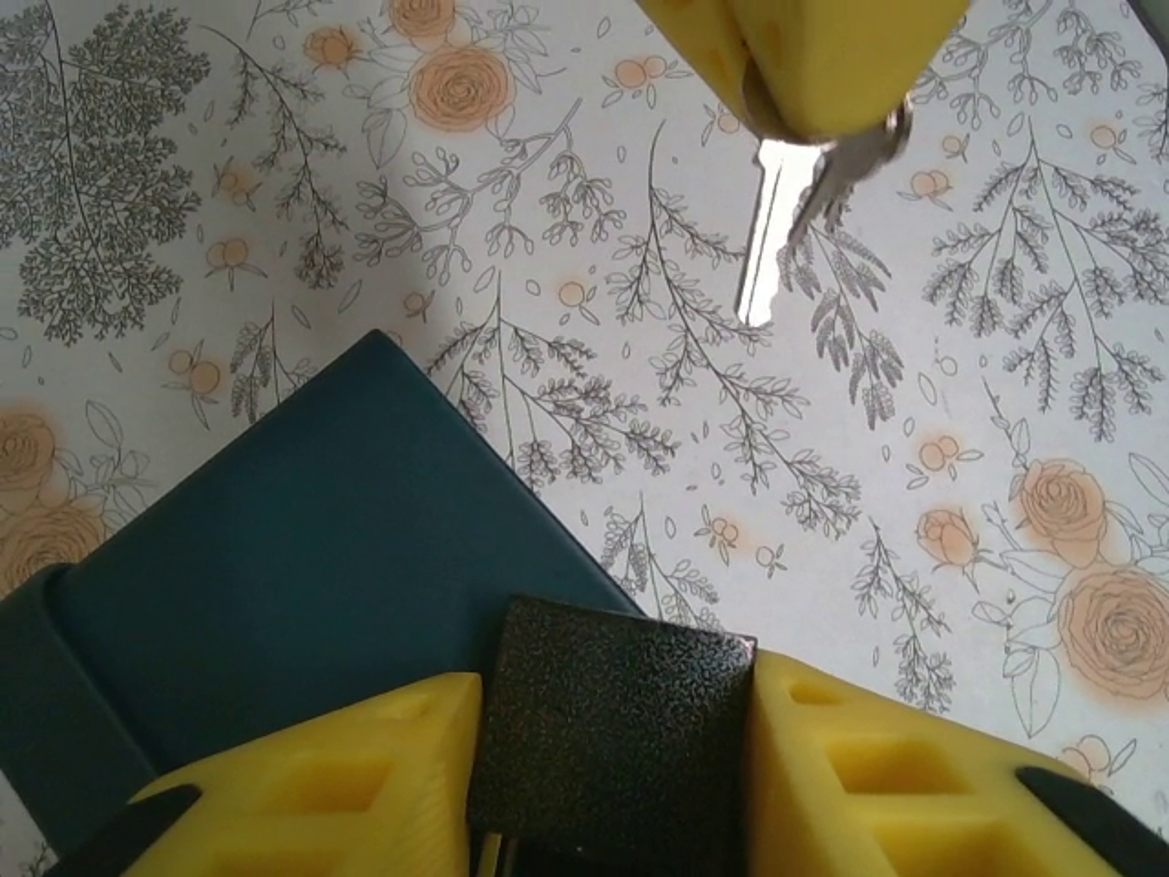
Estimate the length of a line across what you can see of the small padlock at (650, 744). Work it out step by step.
Actual size ~ 3.1 cm
Endpoints: (483, 723), (744, 757)
Apparent size = sqrt((744 - 483)**2 + (757 - 723)**2) = 263 px
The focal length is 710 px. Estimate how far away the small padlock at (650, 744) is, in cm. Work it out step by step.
Depth = focal length * actual size / apparent size = 710 * 3.1 / 263 = 8.4 cm
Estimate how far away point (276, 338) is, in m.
0.25
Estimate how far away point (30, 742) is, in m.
0.10
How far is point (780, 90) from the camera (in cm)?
8.8
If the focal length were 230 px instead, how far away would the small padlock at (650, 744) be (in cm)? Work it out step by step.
Depth = focal length * actual size / apparent size = 230 * 3.1 / 263 = 2.7 cm
